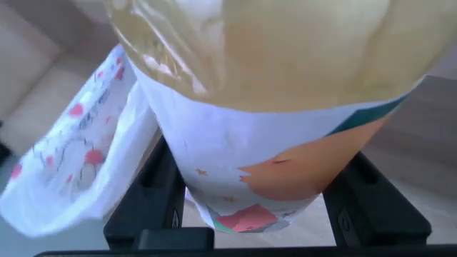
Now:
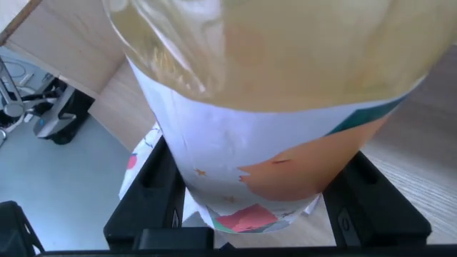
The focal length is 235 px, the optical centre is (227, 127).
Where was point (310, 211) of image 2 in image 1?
hidden
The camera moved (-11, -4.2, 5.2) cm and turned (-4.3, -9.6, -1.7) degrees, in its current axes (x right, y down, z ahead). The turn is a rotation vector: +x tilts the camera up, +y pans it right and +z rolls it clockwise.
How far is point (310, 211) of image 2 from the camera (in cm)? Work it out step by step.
Match in image 1: hidden, so can't triangulate
Depth ≈ 31.9 cm
